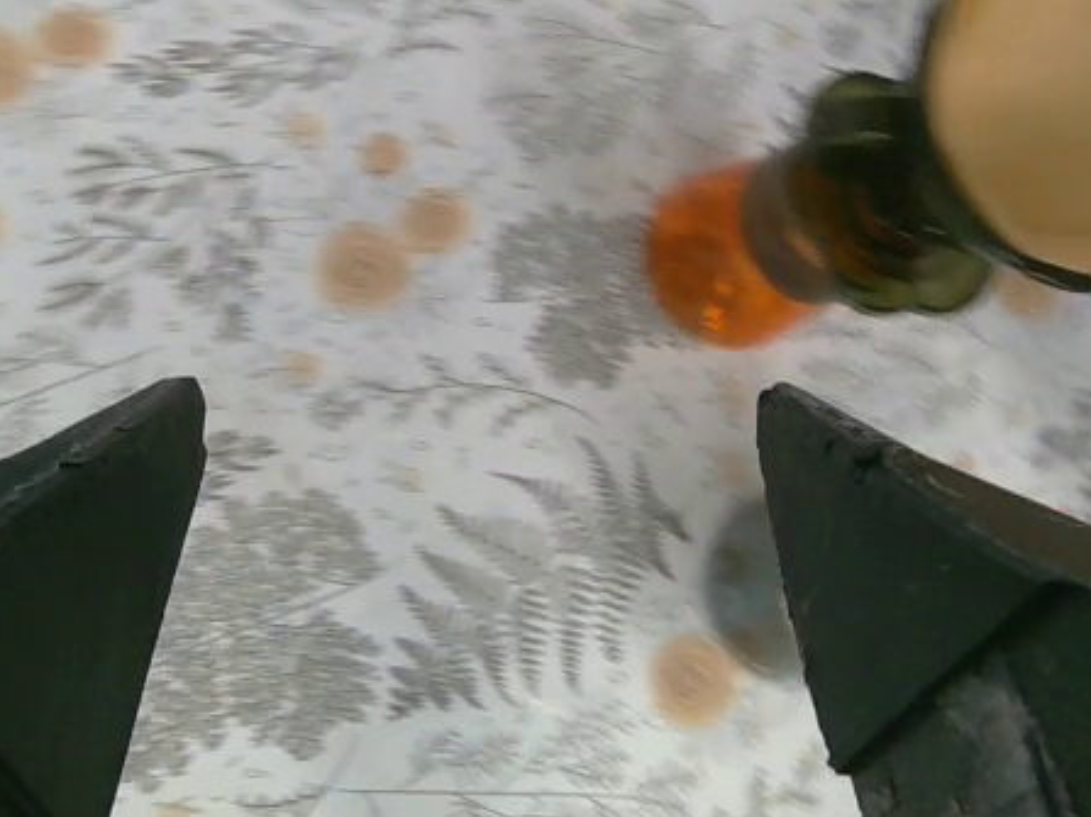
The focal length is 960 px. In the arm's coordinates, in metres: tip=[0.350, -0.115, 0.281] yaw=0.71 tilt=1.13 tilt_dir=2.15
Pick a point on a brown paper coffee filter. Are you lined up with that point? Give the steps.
Brown paper coffee filter: pixel (1077, 101)
Where the gripper would land if lowered vertically: (307, 473)
Error right in the picture ≈ 0.190 m
Error up in the picture ≈ 0.098 m
Picture right, in the arm's axes = (cos(yaw), sin(yaw)) = (cos(0.71), sin(0.71)) = (0.758, 0.652)
Picture up, in the arm's axes = (-sin(yaw), cos(yaw)) = (-0.652, 0.758)
Move = error right · picture right + error up · picture up = 0.190 · (0.758, 0.652) + 0.098 · (-0.652, 0.758) = (0.080, 0.198) m
Goal = tip + move = (0.350, -0.115) + (0.080, 0.198) = (0.430, 0.083) m
Length of the move = √(0.080² + 0.198²) = 0.214 m
Lined up (within 0.02 m)? 0.214 ≥ 0.02, so no
